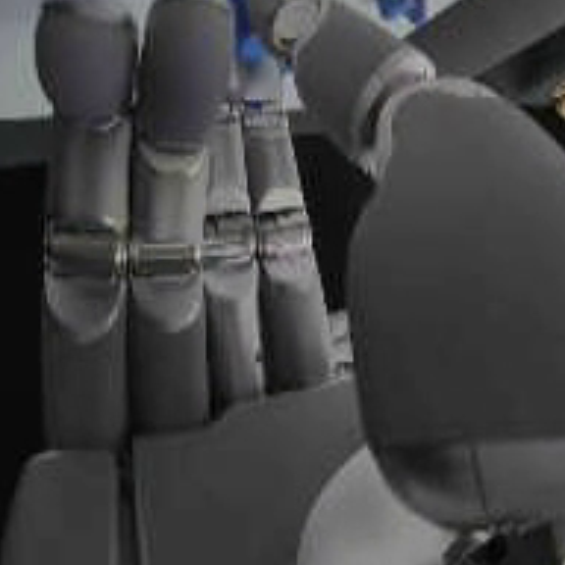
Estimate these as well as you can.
Operator: farther from camera: point (537, 16) or point (27, 101)?
Robot: point (537, 16)
Operator: depth from camera for point (457, 54)
In inches, please.
Robot: approx. 17.7 inches
Operator: Is point (372, 1) nearer to the camera than point (507, 77), or the other way round?
Robot: point (372, 1)
